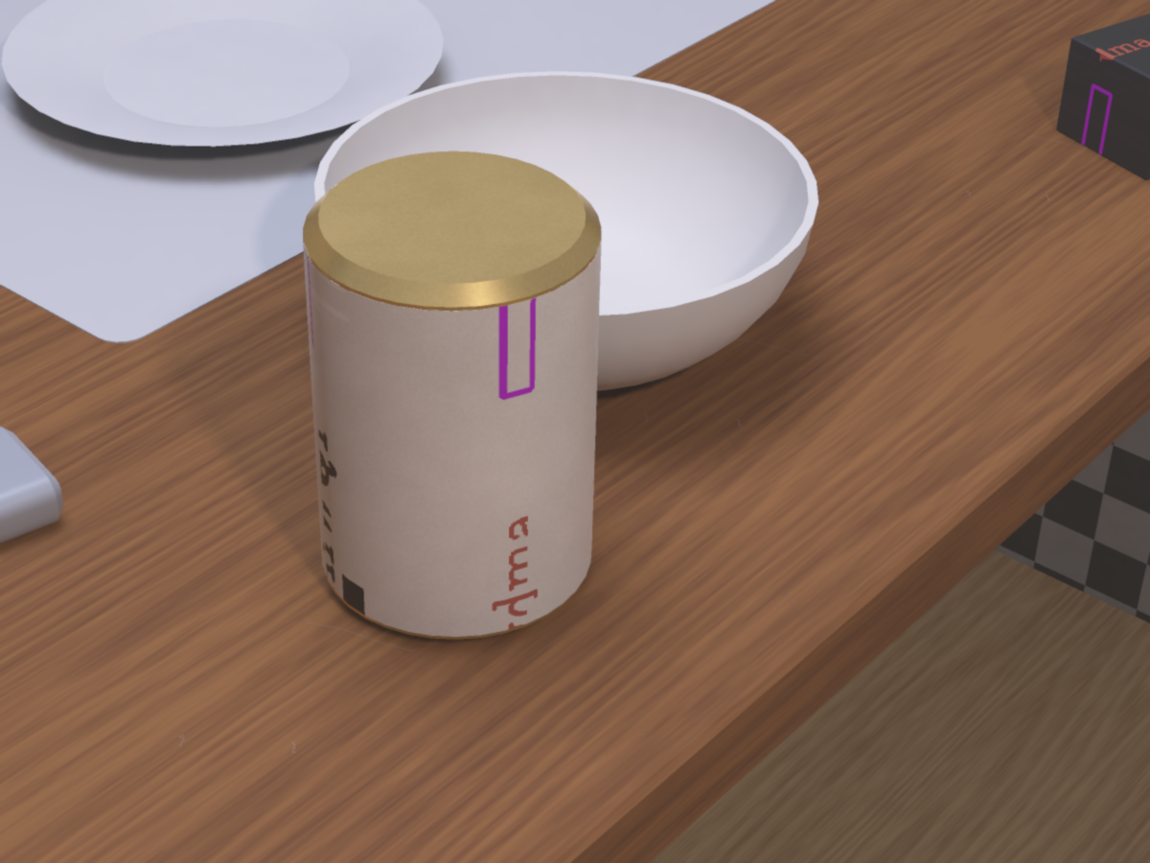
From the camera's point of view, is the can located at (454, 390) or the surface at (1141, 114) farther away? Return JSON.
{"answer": "surface at (1141, 114)"}
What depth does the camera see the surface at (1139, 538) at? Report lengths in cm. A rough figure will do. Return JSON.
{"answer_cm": 194}
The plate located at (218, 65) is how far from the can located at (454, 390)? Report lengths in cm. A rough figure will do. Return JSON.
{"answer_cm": 36}
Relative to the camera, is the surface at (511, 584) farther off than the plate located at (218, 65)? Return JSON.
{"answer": false}
